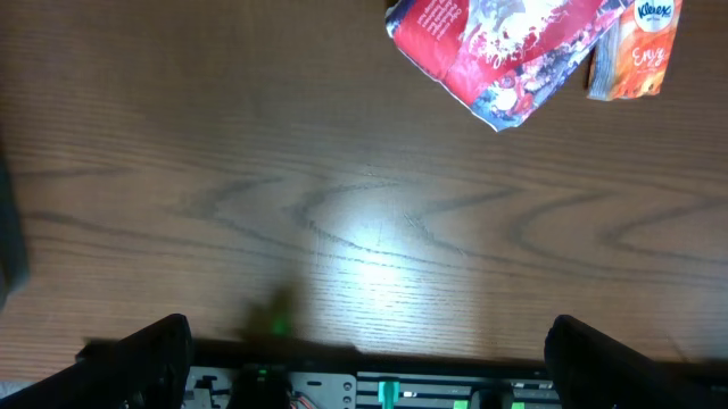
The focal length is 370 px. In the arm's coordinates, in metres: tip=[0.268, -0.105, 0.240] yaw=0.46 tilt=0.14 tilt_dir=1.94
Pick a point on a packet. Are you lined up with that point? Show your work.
Packet: at (635, 44)
Where the gripper would land: (362, 154)
Error right in the image ≈ 0.197 m
Error up in the image ≈ 0.092 m
Image right, in the arm's axes = (cos(yaw), sin(yaw)) = (cos(0.46), sin(0.46)) = (0.896, 0.444)
Image up, in the arm's axes = (-sin(yaw), cos(yaw)) = (-0.444, 0.896)
Move = error right × image right + error up × image up = 0.197 × (0.896, 0.444) + 0.092 × (-0.444, 0.896) = (0.136, 0.170) m
Target = tip + move = (0.268, -0.105) + (0.136, 0.170) = (0.404, 0.065) m
Distance to move = √(0.136² + 0.170²) = 0.218 m
Lined up (within 0.02 m)? 0.218 ≥ 0.02, so no
